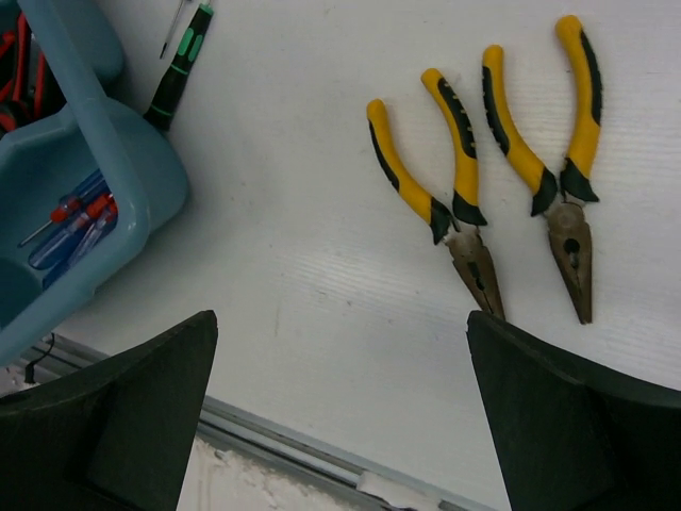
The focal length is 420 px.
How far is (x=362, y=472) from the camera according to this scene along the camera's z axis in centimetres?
31.6

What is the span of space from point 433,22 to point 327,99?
3.19 inches

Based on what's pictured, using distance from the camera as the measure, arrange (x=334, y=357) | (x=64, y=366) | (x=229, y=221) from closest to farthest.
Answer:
(x=334, y=357) → (x=229, y=221) → (x=64, y=366)

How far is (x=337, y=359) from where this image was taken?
1.004 feet

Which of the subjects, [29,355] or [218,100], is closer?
[218,100]

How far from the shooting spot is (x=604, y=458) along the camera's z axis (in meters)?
0.071

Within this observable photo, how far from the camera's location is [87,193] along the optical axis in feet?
1.156

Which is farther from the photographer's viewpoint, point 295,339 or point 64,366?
point 64,366

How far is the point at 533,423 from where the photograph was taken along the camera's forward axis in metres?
0.098

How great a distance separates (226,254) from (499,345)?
25.9 centimetres

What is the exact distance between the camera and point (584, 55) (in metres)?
0.210

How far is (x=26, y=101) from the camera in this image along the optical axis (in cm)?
34.7

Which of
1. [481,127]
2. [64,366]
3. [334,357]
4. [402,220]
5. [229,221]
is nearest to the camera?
[481,127]

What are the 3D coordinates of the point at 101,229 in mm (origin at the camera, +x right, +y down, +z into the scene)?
(-203, -24, 345)

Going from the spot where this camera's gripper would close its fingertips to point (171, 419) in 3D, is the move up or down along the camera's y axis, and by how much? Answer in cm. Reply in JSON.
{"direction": "down", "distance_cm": 2.0}

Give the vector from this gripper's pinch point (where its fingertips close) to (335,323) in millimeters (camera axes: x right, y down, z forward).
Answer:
(-5, 23, 154)

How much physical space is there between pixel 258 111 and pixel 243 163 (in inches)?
1.57

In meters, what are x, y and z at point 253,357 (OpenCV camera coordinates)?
(-0.074, 0.080, 0.338)

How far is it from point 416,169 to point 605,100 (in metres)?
0.107

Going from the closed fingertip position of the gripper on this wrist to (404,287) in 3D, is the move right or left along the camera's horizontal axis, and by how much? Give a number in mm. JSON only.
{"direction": "right", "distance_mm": 41}

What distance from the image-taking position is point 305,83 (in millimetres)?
289

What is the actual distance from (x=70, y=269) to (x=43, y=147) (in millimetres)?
116

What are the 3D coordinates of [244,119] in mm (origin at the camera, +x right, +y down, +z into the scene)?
(-76, -104, 313)

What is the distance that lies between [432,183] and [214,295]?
199mm

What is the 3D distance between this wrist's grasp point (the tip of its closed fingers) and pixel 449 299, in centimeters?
13.6

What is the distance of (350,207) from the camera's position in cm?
28.7

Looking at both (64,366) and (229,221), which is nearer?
(229,221)
